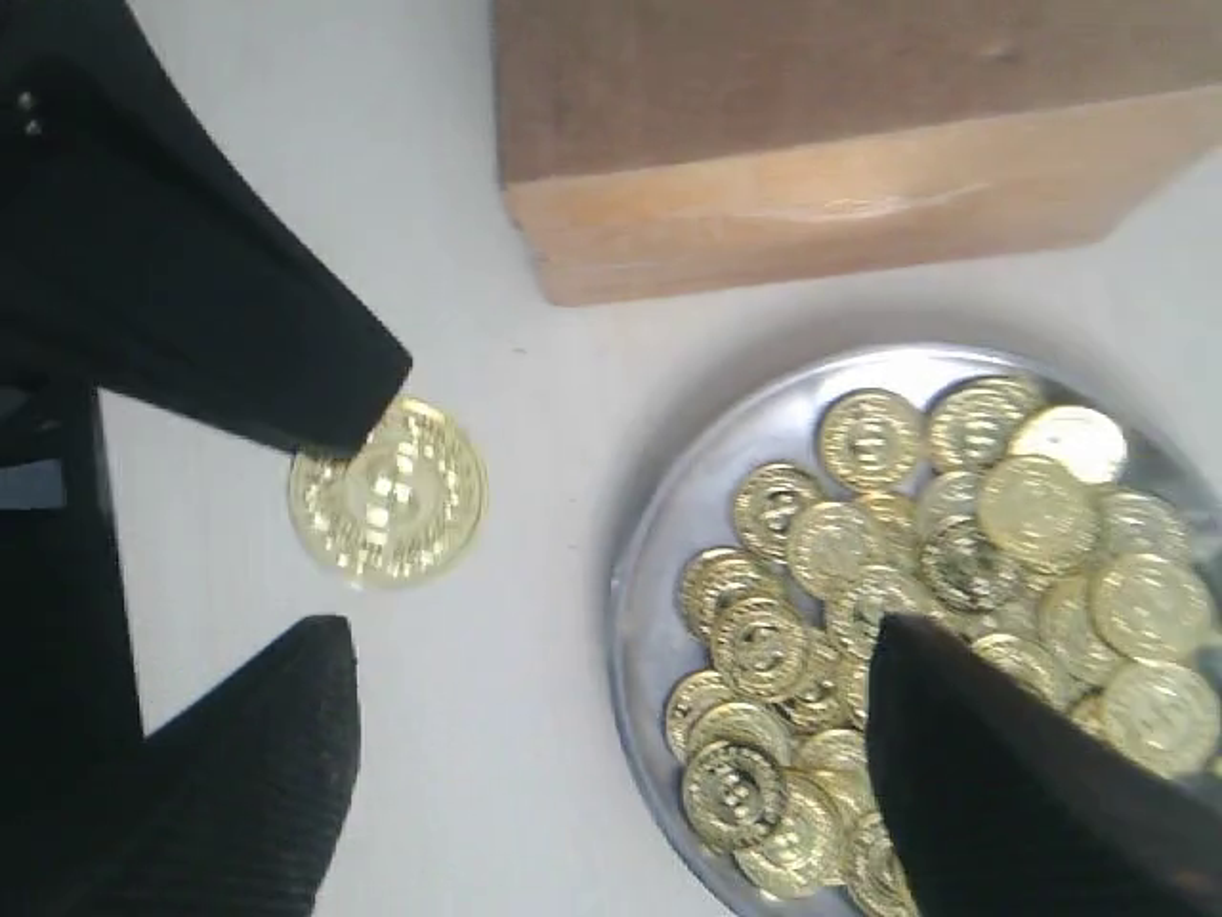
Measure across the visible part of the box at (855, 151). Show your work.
Physical span ≈ 19.0 cm
Endpoints: (501, 151), (1203, 151)
Span in pixels = 1203 - 501 = 702 px
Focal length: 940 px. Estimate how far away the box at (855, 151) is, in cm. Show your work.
Distance = focal length * physical span / span in pixels = 940 * 19.0 / 702 = 25.4 cm
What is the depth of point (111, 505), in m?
0.361
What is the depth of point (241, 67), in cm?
38.6
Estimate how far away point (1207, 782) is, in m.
0.286
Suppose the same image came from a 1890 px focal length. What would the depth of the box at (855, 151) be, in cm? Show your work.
Distance = focal length * physical span / span in pixels = 1890 * 19.0 / 702 = 51.2 cm
